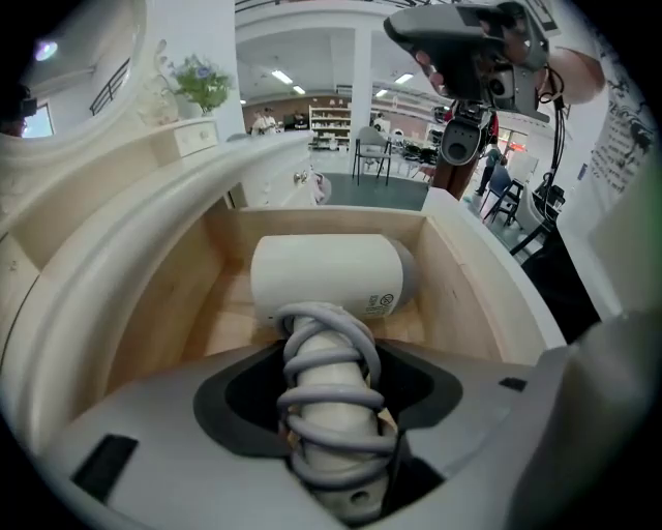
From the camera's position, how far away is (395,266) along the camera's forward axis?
0.10m

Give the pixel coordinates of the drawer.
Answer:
[459, 300]

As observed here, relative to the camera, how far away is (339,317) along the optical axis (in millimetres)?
77

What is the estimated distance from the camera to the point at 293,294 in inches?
3.54

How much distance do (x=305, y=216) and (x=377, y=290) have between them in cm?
10.2

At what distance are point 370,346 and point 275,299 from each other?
0.06 m

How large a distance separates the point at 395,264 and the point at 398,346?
51mm

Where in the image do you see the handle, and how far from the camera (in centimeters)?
(331, 363), 6.7 centimeters

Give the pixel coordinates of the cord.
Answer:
(328, 400)

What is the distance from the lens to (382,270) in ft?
0.32

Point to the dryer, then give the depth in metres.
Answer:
(328, 274), 0.094 metres

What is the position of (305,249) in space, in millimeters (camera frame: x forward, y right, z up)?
(98, -16, 10)

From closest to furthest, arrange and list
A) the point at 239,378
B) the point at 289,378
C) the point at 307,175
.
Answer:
the point at 239,378 → the point at 289,378 → the point at 307,175

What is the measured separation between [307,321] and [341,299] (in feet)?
0.08

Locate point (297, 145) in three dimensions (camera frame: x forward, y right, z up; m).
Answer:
(0.270, -0.068, 0.245)

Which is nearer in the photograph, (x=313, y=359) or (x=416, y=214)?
(x=313, y=359)

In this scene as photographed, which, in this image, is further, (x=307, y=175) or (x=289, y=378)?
(x=307, y=175)

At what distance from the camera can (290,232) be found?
163 mm

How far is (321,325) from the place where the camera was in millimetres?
79

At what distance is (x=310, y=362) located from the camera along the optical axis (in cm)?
6.7

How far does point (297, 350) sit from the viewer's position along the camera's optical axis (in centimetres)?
7.8
